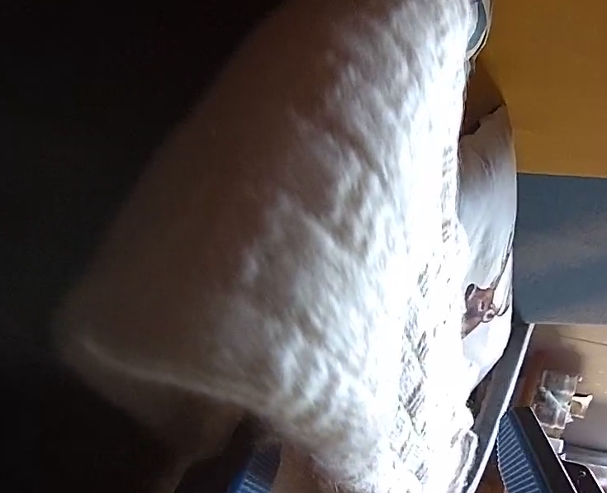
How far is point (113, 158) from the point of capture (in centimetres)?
9.3

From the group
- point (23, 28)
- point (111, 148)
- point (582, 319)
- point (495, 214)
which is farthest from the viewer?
point (582, 319)

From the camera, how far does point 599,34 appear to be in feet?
1.940

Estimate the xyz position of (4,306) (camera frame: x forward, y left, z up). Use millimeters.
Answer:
(76, 52, -9)

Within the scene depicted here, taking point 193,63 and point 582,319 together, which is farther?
point 582,319

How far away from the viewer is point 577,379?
4.121ft

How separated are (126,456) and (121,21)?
0.301 ft

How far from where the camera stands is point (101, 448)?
0.099 metres

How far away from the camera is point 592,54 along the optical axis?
61.2cm

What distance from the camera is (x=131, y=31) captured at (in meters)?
0.089

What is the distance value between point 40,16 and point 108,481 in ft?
0.312

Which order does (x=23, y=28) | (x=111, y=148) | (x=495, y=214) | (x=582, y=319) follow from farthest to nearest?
1. (x=582, y=319)
2. (x=495, y=214)
3. (x=111, y=148)
4. (x=23, y=28)

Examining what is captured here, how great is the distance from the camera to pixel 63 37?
0.077 m

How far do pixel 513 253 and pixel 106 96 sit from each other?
2.596ft

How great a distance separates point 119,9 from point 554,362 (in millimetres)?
1529

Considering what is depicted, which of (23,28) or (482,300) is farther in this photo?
(482,300)

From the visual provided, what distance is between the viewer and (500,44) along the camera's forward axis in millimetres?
660

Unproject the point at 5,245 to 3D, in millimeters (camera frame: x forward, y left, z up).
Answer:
(76, 51, 1)

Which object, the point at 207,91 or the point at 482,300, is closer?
the point at 207,91

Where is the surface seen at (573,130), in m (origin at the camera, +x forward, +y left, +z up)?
(0.692, -0.410, 0.186)

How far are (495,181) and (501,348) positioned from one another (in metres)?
0.358

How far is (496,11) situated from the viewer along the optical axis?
2.072 feet

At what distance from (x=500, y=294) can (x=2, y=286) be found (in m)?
0.781
